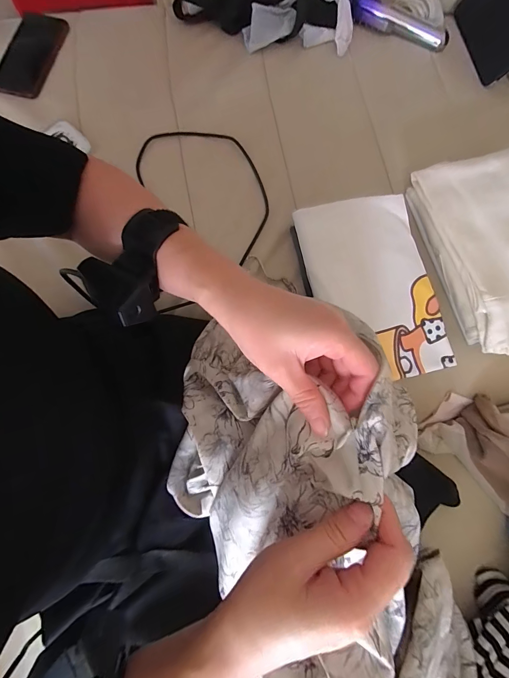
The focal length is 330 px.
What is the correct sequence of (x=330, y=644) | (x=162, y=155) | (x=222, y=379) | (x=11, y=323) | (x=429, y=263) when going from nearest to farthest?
(x=330, y=644) < (x=222, y=379) < (x=11, y=323) < (x=429, y=263) < (x=162, y=155)

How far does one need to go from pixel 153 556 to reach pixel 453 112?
2.687 feet

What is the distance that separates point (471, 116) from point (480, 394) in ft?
1.627

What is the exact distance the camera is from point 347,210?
1.411ft

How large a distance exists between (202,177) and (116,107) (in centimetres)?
20.1

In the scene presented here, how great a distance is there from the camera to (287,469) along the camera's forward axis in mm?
245

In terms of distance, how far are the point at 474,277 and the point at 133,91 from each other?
641 millimetres

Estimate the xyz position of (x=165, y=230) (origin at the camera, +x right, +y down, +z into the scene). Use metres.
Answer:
(-0.068, -0.086, 0.251)

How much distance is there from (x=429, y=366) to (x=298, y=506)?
11.03 inches

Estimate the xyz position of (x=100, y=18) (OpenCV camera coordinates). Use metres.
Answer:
(-0.291, -0.609, 0.570)

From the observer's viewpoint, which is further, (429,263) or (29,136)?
(429,263)

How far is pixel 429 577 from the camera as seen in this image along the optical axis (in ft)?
1.090

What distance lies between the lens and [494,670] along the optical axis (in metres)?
0.375

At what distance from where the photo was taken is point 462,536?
45.3 cm

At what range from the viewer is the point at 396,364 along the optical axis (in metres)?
0.425

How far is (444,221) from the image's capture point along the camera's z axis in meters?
0.453

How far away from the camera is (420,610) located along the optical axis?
0.321 meters

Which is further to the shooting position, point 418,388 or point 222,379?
point 418,388

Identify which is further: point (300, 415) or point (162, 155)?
point (162, 155)

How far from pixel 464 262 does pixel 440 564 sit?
0.359 m

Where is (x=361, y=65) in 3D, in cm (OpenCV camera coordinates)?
(19.5, -49.9, 53.7)

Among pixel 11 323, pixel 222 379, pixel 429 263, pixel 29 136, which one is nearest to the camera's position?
pixel 29 136

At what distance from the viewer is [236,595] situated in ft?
0.684
